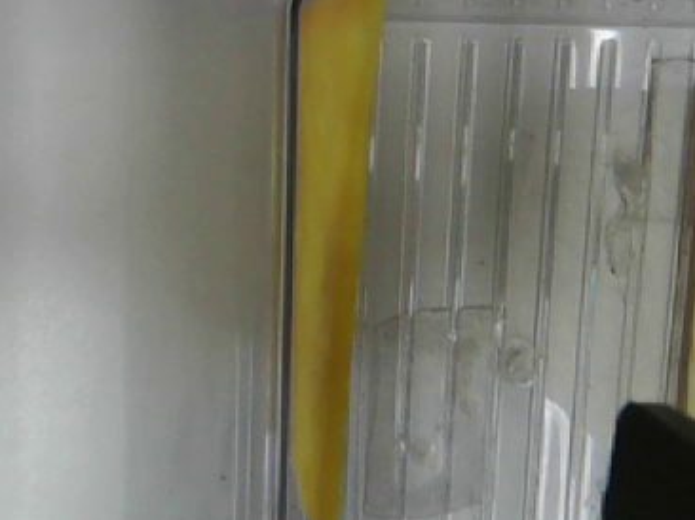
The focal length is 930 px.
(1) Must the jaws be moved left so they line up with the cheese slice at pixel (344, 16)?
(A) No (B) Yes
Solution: (A)
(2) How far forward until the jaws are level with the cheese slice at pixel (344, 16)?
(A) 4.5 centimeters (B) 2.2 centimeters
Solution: (A)
